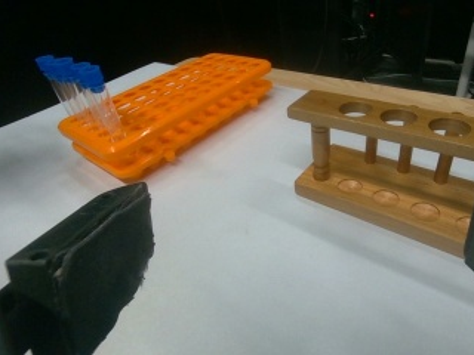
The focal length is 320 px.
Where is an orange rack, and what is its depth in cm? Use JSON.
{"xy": [172, 110], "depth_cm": 35.6}
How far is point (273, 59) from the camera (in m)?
1.628
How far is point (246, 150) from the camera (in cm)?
35.3
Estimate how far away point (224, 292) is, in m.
0.218
